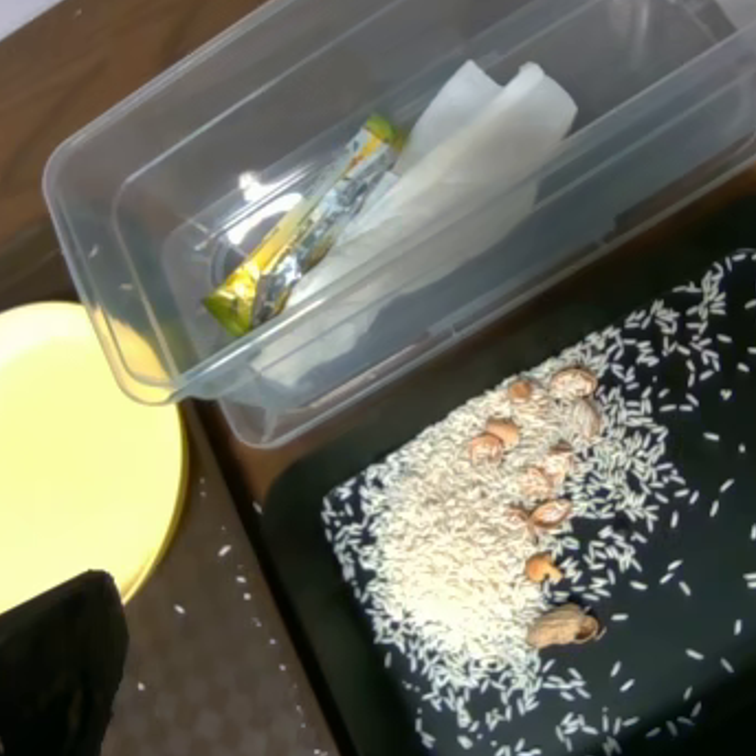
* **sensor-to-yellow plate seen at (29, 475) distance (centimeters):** 38
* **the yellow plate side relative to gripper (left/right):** left
